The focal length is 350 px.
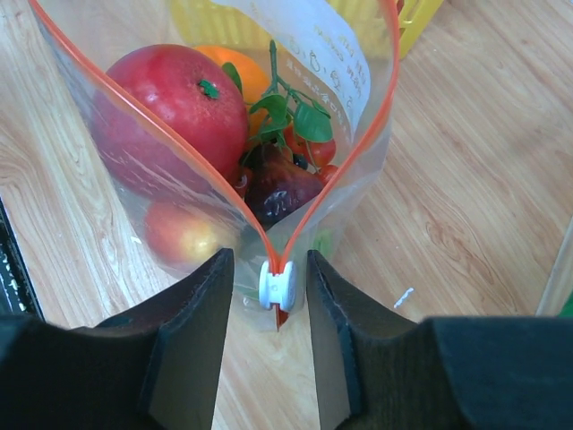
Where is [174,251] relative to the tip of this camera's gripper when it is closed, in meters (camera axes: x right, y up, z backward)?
(-0.053, -0.001, -0.041)

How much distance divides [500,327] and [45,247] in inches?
15.32

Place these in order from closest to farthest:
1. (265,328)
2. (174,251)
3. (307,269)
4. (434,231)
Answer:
(307,269) < (174,251) < (265,328) < (434,231)

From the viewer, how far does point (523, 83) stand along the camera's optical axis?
1.316 ft

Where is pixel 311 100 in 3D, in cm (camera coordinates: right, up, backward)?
(1.6, 6.6, -20.6)

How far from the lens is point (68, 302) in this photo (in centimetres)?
31.6

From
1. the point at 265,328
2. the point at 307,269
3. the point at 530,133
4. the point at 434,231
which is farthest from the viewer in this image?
the point at 530,133

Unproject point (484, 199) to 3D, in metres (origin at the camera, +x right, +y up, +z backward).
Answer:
(0.207, 0.014, -0.356)

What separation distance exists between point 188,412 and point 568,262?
1.223 feet

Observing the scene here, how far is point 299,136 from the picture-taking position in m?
0.221

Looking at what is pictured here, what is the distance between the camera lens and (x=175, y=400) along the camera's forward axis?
0.072m

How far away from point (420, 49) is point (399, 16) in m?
0.098

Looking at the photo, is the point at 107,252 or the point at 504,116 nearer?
the point at 107,252

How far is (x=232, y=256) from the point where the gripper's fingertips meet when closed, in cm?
1.7

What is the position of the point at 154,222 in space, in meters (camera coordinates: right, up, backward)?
(-0.069, -0.005, -0.184)

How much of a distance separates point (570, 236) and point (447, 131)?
0.158 metres

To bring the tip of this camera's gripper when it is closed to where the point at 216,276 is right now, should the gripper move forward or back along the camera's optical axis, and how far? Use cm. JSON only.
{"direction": "back", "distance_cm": 3.9}

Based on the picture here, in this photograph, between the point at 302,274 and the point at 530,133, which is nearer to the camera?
the point at 302,274

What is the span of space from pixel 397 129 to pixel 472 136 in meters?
0.083

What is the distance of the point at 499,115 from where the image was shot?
1.271 ft

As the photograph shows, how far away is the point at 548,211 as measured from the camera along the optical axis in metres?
0.353

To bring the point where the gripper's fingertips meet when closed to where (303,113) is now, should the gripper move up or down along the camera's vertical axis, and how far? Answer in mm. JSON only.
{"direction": "up", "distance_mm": 79}

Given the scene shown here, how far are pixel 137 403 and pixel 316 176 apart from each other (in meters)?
0.168

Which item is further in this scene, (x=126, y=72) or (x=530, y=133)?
(x=530, y=133)

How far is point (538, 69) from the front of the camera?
40.7 centimetres

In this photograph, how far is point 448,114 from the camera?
38.7cm

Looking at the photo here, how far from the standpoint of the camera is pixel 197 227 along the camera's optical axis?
0.590ft
